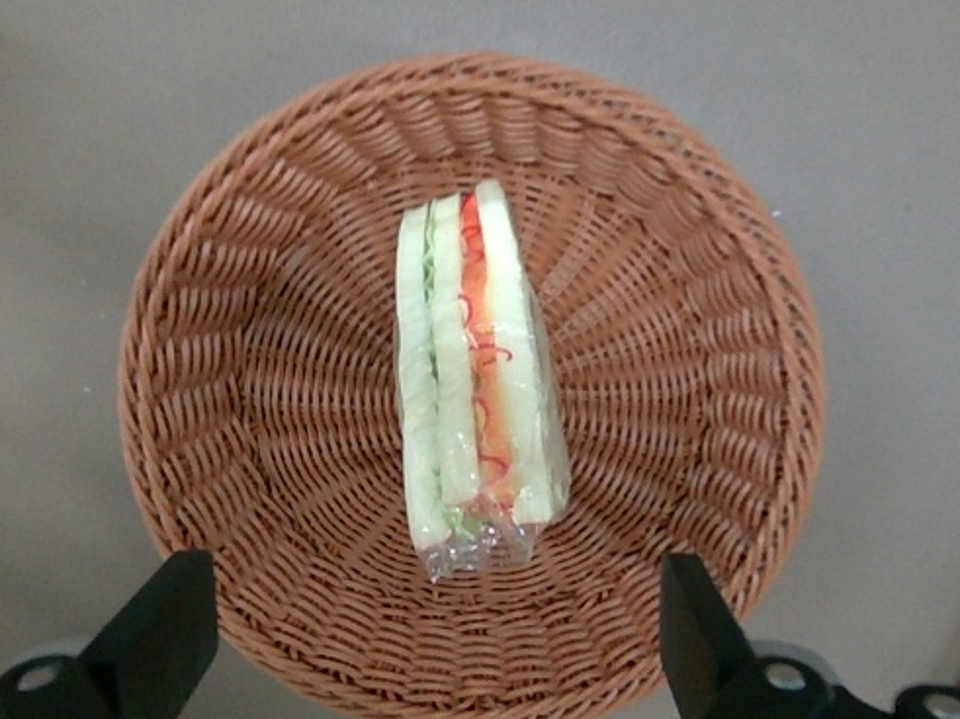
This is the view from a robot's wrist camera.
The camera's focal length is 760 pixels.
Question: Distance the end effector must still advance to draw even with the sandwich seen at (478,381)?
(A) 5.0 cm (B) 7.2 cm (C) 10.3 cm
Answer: C

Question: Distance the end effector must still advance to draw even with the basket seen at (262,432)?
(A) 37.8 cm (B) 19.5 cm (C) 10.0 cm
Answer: B

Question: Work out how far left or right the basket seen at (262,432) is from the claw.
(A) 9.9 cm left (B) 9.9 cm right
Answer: A

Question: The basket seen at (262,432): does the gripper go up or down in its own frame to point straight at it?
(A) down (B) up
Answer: A

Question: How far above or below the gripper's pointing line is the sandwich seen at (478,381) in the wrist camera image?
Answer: 1.5 cm up

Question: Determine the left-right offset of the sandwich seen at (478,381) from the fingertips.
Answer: 0.5 cm right

